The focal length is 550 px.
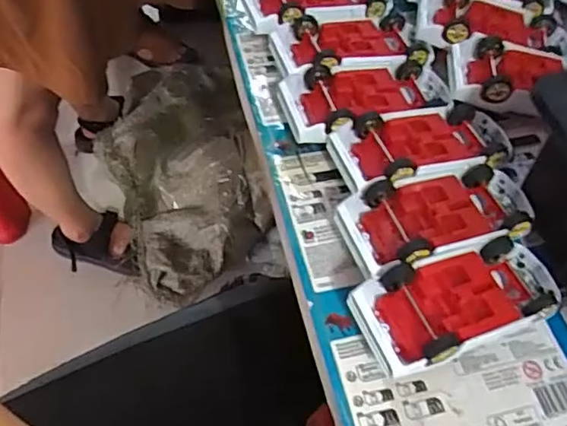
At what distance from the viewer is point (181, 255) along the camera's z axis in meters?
1.044

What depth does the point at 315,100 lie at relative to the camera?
410 millimetres

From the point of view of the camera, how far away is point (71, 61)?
2.231 feet

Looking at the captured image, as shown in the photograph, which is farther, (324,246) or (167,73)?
(167,73)

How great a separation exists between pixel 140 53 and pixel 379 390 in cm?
131.0

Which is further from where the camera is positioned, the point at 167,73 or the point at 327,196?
the point at 167,73

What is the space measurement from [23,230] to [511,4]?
1.045m

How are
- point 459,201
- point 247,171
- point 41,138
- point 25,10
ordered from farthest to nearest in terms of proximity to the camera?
point 247,171
point 41,138
point 25,10
point 459,201

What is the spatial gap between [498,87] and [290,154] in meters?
0.159

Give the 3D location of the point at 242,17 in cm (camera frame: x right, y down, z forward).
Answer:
(-3.6, -17.3, 48.8)

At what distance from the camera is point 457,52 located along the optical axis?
1.418ft

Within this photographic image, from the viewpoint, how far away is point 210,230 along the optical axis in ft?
3.397

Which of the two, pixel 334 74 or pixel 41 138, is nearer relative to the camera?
pixel 334 74

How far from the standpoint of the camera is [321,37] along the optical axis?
0.438m

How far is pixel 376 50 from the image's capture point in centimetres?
42.5

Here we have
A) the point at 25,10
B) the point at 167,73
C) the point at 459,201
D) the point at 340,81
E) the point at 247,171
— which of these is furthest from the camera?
the point at 167,73

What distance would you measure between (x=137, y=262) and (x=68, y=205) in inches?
6.90

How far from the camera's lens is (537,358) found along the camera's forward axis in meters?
0.325

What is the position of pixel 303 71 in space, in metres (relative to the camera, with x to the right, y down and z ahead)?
(0.015, -0.104, 0.403)

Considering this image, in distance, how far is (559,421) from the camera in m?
0.305

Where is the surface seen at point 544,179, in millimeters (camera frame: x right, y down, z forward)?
(172, -22, 364)

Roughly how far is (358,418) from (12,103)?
2.271 ft

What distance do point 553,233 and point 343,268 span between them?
0.488 feet
